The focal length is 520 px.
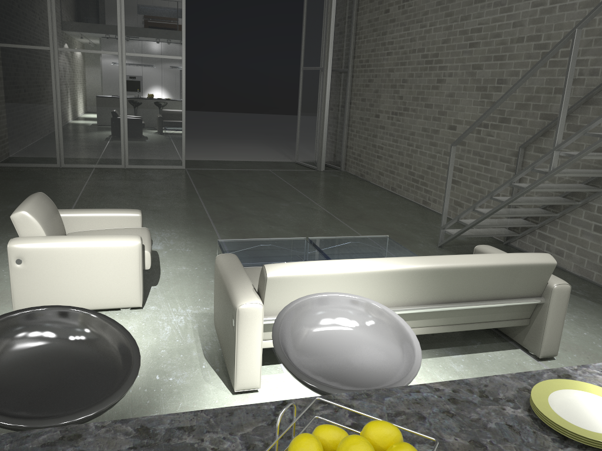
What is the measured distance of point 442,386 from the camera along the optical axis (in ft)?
3.75

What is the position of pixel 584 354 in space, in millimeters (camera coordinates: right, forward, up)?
(1878, 3458, -856)

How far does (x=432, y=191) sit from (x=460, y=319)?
4.58 m

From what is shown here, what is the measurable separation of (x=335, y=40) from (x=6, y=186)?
6.72m

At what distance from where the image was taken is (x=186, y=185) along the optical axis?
27.2 ft

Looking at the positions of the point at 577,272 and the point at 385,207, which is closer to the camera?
the point at 577,272

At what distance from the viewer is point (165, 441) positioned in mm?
917

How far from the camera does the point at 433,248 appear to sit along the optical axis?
5.66m

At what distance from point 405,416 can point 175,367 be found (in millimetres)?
2230

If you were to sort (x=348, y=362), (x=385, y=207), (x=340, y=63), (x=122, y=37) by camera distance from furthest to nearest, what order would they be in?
(x=340, y=63), (x=122, y=37), (x=385, y=207), (x=348, y=362)

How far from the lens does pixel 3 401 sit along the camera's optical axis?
128 cm

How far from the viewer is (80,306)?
3568mm

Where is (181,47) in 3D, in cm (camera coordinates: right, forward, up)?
(-214, 932, 319)

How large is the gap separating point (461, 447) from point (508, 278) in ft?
7.72

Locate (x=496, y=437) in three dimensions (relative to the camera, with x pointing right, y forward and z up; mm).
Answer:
(368, 983, -399)

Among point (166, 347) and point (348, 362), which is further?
point (166, 347)

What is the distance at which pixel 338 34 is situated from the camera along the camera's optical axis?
34.7 ft

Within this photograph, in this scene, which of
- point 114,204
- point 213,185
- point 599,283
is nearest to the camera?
point 599,283

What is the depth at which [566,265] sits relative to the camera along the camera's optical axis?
5178 millimetres

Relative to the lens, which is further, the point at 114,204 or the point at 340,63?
the point at 340,63

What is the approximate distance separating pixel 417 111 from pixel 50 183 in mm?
5654

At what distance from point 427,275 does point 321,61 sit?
8122 millimetres

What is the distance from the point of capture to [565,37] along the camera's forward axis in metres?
3.96
